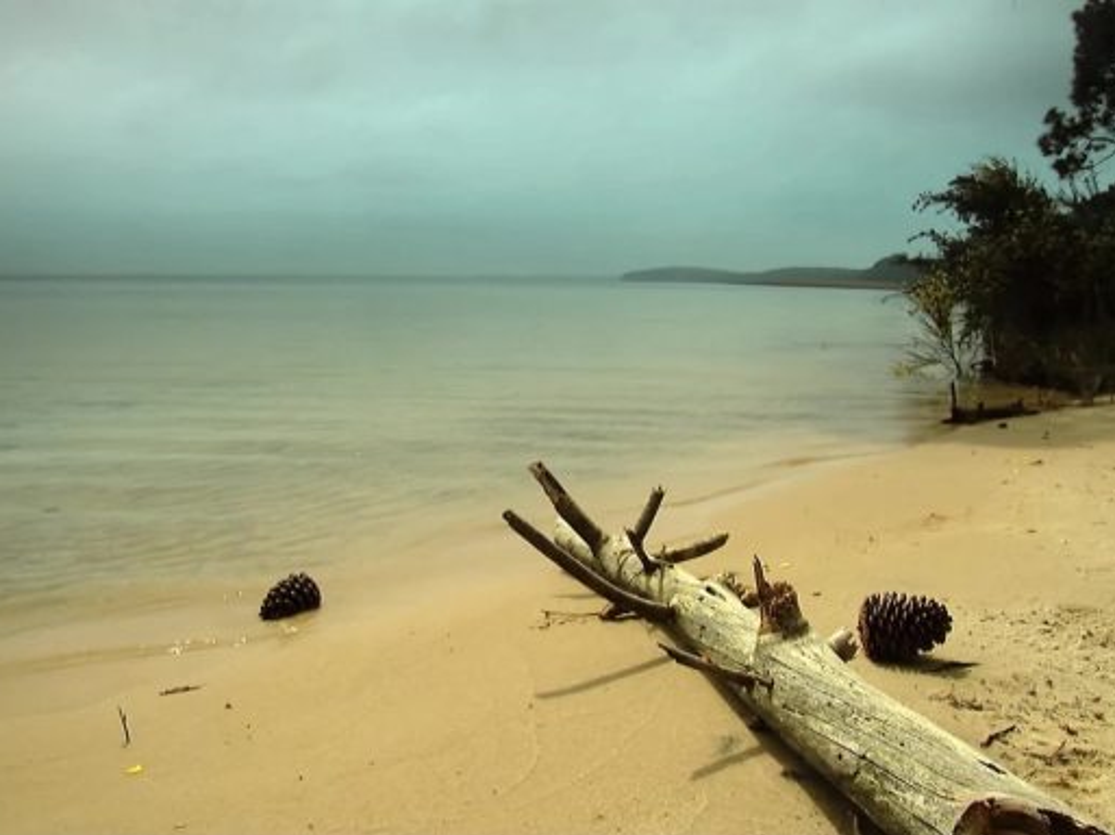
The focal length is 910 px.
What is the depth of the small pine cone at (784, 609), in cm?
359.8
